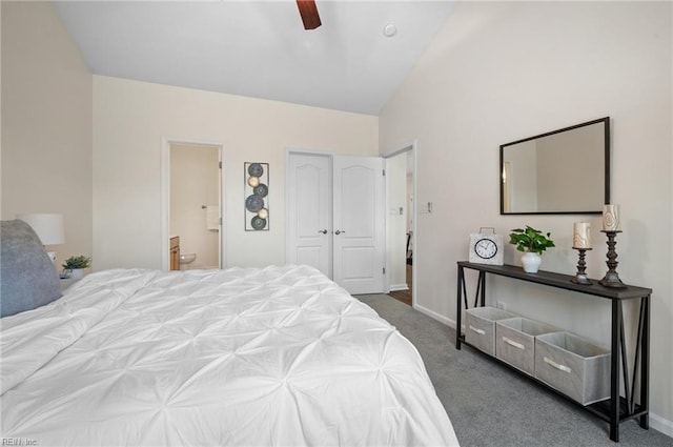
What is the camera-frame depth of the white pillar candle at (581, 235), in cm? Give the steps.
Opposite edges: (581, 222), (581, 249)
Physical size parallel to the image plane ≈ 16.5 cm
Size in the image = 249 - 222 = 27 px
Focal length ≈ 300 px
Depth = focal length * physical size / size in the image = 300 * 16.5 / 27 = 183.3 cm
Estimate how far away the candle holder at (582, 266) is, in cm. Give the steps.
Opposite edges: (582, 248), (582, 284)
Physical size parallel to the image plane ≈ 21.5 cm
Size in the image = 284 - 248 = 36 px
Depth = focal length * physical size / size in the image = 300 * 21.5 / 36 = 179.2 cm
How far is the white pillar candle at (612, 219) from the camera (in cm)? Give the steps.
Opposite edges: (611, 204), (611, 231)
Physical size parallel to the image plane ≈ 15.4 cm
Size in the image = 231 - 204 = 27 px
Depth = focal length * physical size / size in the image = 300 * 15.4 / 27 = 171.1 cm
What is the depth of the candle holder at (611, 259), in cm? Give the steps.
Opposite edges: (612, 231), (613, 288)
Physical size parallel to the image plane ≈ 32.1 cm
Size in the image = sqrt((613 - 612)^2 + (288 - 231)^2) = 57 px
Depth = focal length * physical size / size in the image = 300 * 32.1 / 57 = 168.9 cm
